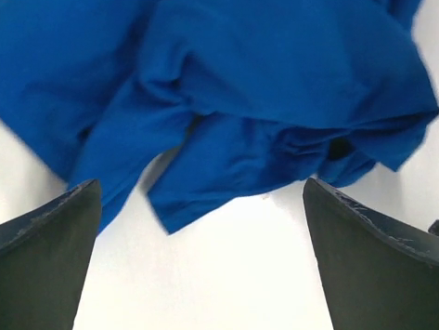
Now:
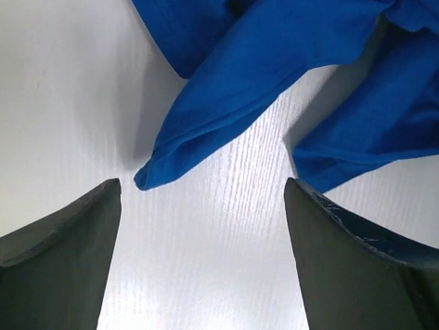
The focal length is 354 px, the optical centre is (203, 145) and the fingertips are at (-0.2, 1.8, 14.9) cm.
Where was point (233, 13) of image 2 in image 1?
[82, 139]
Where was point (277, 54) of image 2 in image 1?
[121, 155]
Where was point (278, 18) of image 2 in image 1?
[109, 136]
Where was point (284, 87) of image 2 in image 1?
[138, 172]
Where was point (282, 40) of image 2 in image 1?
[120, 146]
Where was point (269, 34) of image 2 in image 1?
[108, 146]
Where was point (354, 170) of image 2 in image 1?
[201, 210]
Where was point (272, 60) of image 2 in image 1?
[118, 160]
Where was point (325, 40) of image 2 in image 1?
[150, 137]
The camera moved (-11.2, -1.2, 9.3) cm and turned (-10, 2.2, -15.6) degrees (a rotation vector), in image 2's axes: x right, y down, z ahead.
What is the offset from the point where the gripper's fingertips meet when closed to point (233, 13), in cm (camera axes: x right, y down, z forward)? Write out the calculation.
Match in image 1: (82, 139)
Lens distortion: small
With the camera's turn undone = (82, 139) rotated by (10, -2.2, 15.6) degrees = (78, 41)
Disparity in x = 78 − 233 = -155 px
Pixels from centre = 78 − 203 = -125 px
Depth = (focal length × move right − pixels from centre × move ahead) / disparity = (354 × (-11.2) − (-125) × 9.3) / (-155) = (-3964.8 − (-1162.5)) / (-155) = -2802.3 / (-155) = 18.1 cm
Right of the camera = (x − centre x) × depth / focal length = (233 − 203) × 18.1 / 354 = 1.5 cm
Down from the camera = (y − centre y) × depth / focal length = (13 − 145) × 18.1 / 354 = -6.7 cm
Offset = (right, down, depth) − fingertips = (1.5, -6.7, 18.1) − (-0.2, 1.8, 14.9) = (1.7, -8.5, 3.2) cm
Between the fingers? no
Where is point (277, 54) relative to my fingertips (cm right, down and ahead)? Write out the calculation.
Match in image 1: (121, 155)
Lens distortion: small
With the camera's turn undone = (121, 155) rotated by (10, -2.2, 15.6) degrees = (114, 68)
Disparity in x = 114 − 277 = -163 px
Pixels from centre = 114 − 203 = -89 px
Depth = (focal length × move right − pixels from centre × move ahead) / disparity = (354 × (-11.2) − (-89) × 9.3) / (-163) = (-3964.8 − (-827.7)) / (-163) = -3137.1 / (-163) = 19.2 cm
Right of the camera = (x − centre x) × depth / focal length = (277 − 203) × 19.2 / 354 = 4.0 cm
Down from the camera = (y − centre y) × depth / focal length = (54 − 145) × 19.2 / 354 = -4.9 cm
Offset = (right, down, depth) − fingertips = (4.0, -4.9, 19.2) − (-0.2, 1.8, 14.9) = (4.2, -6.7, 4.3) cm
Between the fingers? no
